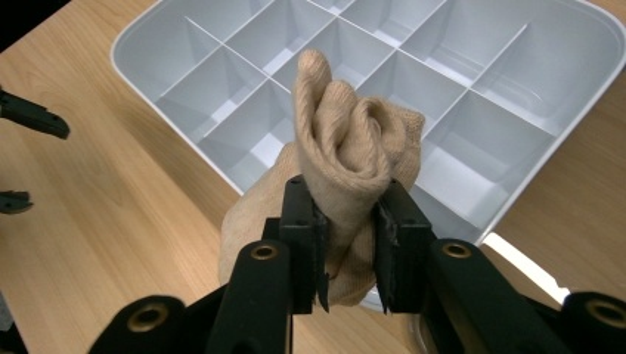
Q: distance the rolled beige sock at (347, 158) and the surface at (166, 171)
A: 26.9cm
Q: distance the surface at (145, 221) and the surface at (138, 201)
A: 2.4cm
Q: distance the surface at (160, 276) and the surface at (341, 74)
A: 24.4cm
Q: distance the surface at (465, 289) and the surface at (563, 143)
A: 26.3cm
